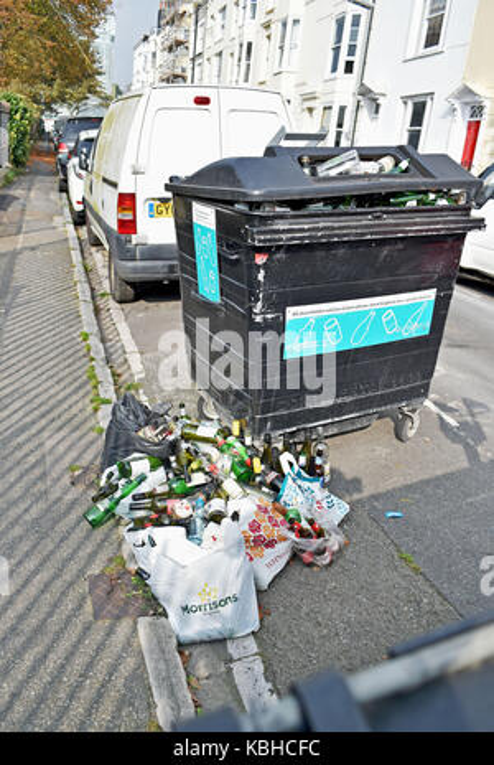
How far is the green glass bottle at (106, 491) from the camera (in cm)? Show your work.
Endpoints: (114, 479), (94, 503)
Actual size ~ 18.4 cm
Size in the image = sqrt((114 - 94)**2 + (503 - 479)**2) = 31 px
Focal length ~ 560 px
Distance = focal length * actual size / size in the image = 560 * 18.4 / 31 = 332.4 cm
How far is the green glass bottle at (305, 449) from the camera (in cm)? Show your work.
Endpoints: (309, 433), (302, 468)
Actual size ~ 23.0 cm
Size in the image = sqrt((309 - 302)**2 + (468 - 433)**2) = 36 px
Distance = focal length * actual size / size in the image = 560 * 23.0 / 36 = 357.8 cm
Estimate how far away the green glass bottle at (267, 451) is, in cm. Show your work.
Endpoints: (266, 433), (267, 466)
Actual size ~ 21.0 cm
Size in the image = sqrt((267 - 266)**2 + (466 - 433)**2) = 33 px
Distance = focal length * actual size / size in the image = 560 * 21.0 / 33 = 356.4 cm
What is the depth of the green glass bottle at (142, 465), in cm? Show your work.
Endpoints: (117, 468), (161, 462)
Actual size ~ 26.7 cm
Size in the image = sqrt((161 - 117)**2 + (468 - 462)**2) = 44 px
Distance = focal length * actual size / size in the image = 560 * 26.7 / 44 = 339.8 cm
